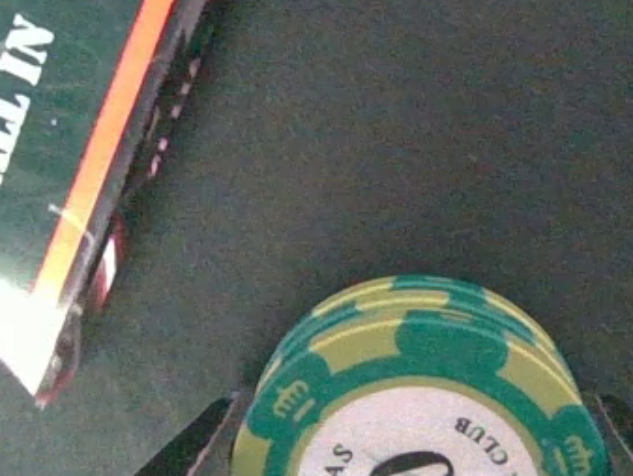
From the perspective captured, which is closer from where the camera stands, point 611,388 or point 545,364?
point 545,364

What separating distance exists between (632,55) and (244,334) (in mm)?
60

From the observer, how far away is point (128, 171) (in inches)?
3.29

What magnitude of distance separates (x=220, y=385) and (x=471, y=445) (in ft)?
0.13

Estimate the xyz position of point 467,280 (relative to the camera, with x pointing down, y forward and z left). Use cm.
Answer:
(0.5, 9.2, -1.9)

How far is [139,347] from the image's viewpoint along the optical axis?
0.10m

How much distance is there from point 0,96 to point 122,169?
1.5 centimetres

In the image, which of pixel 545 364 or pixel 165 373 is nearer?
pixel 545 364

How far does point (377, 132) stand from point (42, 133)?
0.123 feet

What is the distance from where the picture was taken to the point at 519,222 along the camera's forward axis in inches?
3.52

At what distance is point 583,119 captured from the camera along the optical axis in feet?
0.28

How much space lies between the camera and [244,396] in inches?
3.62

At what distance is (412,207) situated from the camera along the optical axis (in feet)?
0.30

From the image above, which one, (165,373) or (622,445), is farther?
(165,373)

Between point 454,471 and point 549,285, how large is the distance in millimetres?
29

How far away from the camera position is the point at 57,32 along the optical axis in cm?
7.9

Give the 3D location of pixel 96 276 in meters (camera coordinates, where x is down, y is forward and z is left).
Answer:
(0.004, 0.090, 0.025)

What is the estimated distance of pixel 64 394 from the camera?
0.10 m

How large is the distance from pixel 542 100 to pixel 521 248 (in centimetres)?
1.9

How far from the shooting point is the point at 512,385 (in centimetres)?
7.2

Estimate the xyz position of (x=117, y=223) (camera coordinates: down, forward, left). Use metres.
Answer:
(-0.002, 0.088, 0.023)
